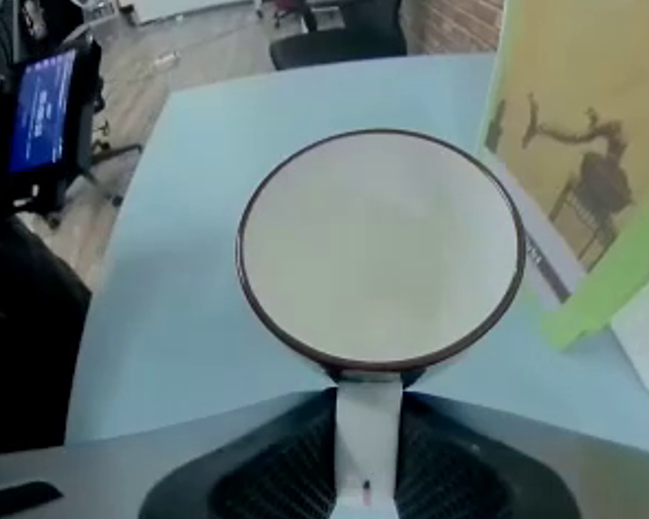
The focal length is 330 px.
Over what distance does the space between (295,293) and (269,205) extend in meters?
0.03

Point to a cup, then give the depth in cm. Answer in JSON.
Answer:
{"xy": [379, 243], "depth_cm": 9.4}

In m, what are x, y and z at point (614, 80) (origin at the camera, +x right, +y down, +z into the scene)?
(0.125, -0.077, 0.098)

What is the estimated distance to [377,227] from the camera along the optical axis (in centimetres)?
9.5

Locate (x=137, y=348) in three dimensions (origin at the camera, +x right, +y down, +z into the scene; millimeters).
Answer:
(-157, 76, 263)

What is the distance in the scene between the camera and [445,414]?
8.8cm

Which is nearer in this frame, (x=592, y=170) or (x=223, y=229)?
(x=592, y=170)

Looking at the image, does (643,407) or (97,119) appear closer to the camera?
(643,407)

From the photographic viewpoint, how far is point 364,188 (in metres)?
0.10

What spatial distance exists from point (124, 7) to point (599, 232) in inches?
206.82

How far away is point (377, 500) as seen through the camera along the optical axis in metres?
0.10

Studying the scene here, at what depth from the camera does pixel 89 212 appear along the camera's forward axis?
1.57m

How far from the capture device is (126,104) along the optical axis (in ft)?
7.37

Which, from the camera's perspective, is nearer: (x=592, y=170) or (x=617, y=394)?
(x=592, y=170)

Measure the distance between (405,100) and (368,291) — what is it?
41.8cm

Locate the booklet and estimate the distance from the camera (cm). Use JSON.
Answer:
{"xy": [643, 102], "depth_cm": 8.8}

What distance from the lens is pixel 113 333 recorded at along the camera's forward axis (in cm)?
27.4

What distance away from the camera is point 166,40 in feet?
10.10

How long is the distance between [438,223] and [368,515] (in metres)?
0.18
